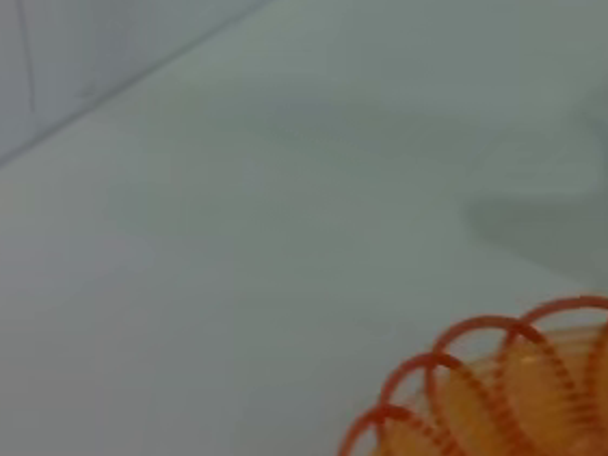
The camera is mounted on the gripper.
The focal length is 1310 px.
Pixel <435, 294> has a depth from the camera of 20.5 inches.
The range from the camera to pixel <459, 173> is 24.6 inches.
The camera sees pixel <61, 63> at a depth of 26.9 inches.
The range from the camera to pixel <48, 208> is 23.9 inches.
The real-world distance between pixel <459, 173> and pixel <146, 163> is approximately 6.1 inches.
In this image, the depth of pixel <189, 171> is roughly 25.1 inches.
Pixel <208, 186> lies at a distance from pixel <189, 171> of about 0.8 inches.
